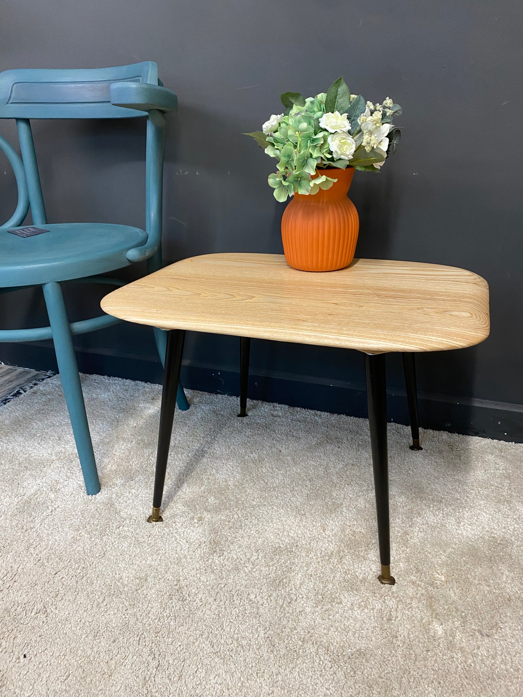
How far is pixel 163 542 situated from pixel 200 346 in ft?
2.10

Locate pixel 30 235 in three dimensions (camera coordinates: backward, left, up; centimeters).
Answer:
(-104, 53, 26)

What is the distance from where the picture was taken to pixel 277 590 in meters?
0.76

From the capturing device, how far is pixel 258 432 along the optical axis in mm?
1199

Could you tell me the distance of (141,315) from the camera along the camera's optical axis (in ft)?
2.30

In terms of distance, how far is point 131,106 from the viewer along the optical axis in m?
0.90

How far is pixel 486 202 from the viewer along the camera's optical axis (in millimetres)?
1019

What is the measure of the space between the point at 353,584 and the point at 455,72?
1042 millimetres

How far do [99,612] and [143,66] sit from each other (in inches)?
43.3

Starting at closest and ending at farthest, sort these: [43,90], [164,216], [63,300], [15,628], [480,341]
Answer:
[480,341]
[15,628]
[63,300]
[43,90]
[164,216]

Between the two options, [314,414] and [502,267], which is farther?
[314,414]

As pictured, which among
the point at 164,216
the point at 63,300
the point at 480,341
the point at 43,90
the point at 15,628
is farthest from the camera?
the point at 164,216

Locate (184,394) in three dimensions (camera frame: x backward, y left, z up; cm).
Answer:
(-130, 22, -13)

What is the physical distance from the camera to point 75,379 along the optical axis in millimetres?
946

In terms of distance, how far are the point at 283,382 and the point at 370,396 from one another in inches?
25.1

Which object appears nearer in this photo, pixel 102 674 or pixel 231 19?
pixel 102 674

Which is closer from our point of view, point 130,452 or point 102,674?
point 102,674

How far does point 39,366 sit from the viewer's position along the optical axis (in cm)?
158

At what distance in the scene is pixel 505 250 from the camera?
1040 mm

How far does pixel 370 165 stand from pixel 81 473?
0.92 meters

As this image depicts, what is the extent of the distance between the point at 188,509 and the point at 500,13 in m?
1.19

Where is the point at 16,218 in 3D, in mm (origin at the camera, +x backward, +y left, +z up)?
(-1168, 638, 339)

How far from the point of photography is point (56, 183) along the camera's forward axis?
135cm
